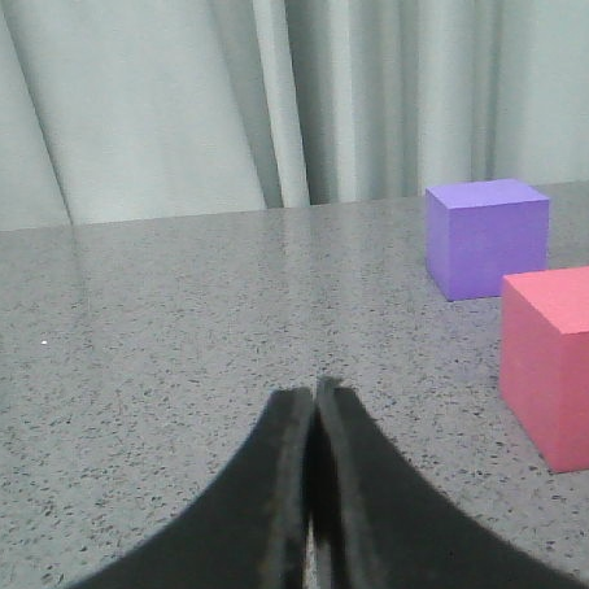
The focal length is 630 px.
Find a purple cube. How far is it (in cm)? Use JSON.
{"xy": [487, 227], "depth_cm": 38.0}
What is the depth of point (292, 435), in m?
0.098
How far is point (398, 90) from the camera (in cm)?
62.3
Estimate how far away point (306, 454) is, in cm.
10.0
